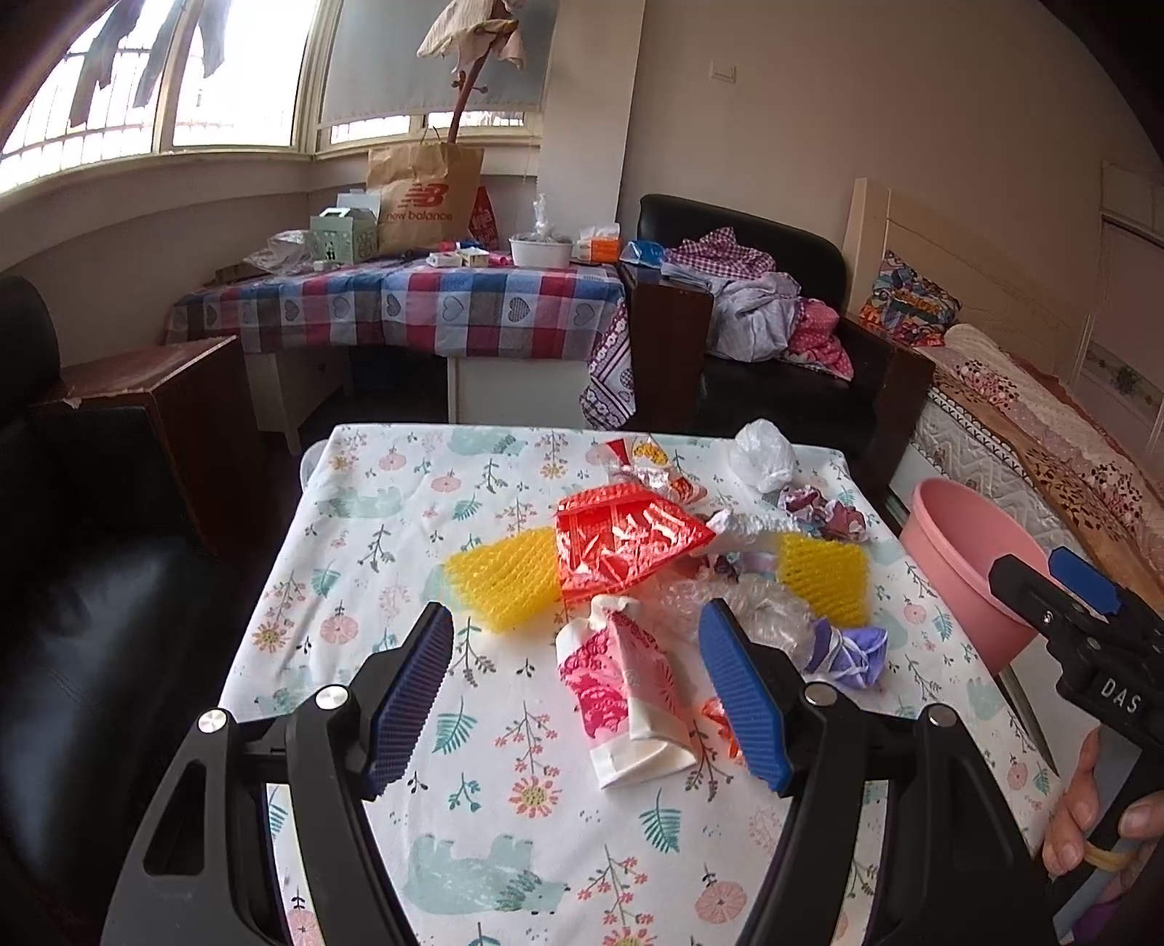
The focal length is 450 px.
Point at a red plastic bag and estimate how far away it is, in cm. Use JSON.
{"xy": [620, 533], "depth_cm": 25.3}
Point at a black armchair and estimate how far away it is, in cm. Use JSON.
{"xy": [866, 418], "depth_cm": 104.9}
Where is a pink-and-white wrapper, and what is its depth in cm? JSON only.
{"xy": [644, 730], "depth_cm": 16.0}
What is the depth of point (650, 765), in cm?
17.8
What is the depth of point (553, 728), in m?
0.198
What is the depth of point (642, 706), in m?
0.171
